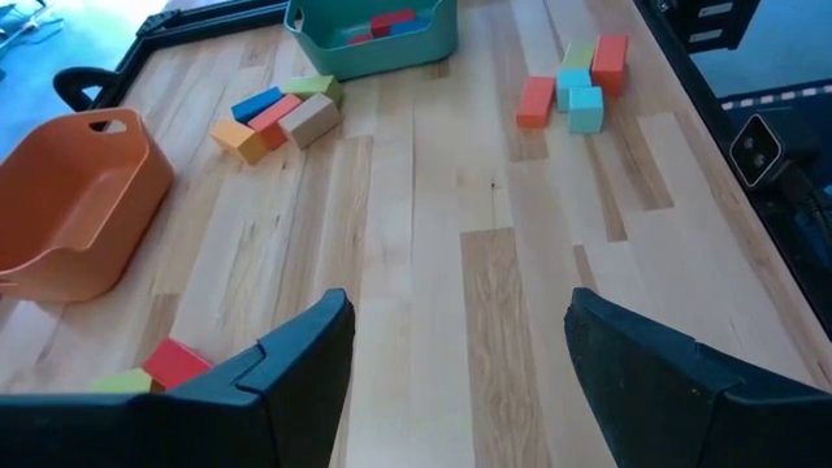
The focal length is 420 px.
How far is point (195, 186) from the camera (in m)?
0.48
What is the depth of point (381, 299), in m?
0.35
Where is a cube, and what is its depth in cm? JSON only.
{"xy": [573, 78], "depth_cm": 41.7}
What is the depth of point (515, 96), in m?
0.47
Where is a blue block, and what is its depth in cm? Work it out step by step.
Position in the image: (258, 103)
Edge pixels: (234, 119), (277, 87)
Apparent span = √((277 - 234)² + (119 - 87)²) = 54 px
Real span ≈ 6.4 cm
Depth = focal length × real span / apparent span = 420 × 6.4 / 54 = 49.8 cm
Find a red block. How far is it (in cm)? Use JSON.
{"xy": [174, 364], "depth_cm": 32.4}
